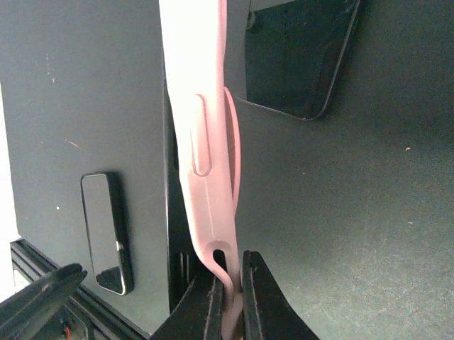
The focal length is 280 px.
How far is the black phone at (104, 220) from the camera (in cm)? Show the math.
Real size ~ 14.8 cm
Endpoints: (97, 173), (115, 293)
Size in pixels = sqrt((115 - 97)**2 + (293 - 173)**2) = 121 px
Distance = focal length * real size / size in pixels = 280 * 14.8 / 121 = 34.2 cm
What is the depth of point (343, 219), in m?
0.168
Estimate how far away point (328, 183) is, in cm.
17.1
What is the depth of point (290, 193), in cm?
18.8
